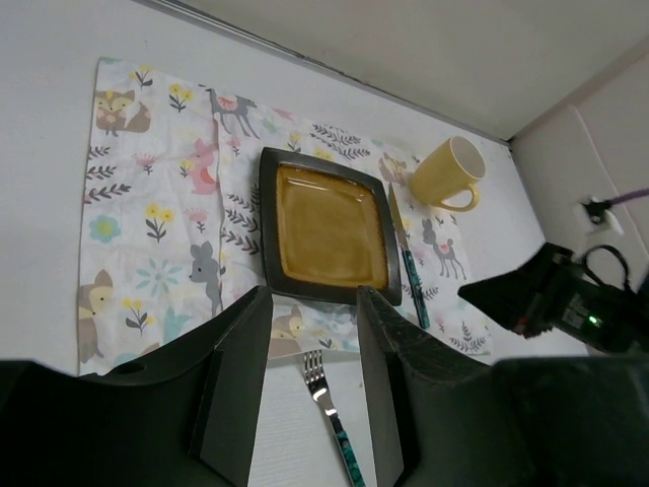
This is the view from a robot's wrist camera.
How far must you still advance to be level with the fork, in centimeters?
About 5.3 centimetres
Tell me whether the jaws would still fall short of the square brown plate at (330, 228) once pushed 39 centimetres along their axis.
No
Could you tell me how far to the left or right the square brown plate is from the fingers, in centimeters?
1.0 centimetres to the right
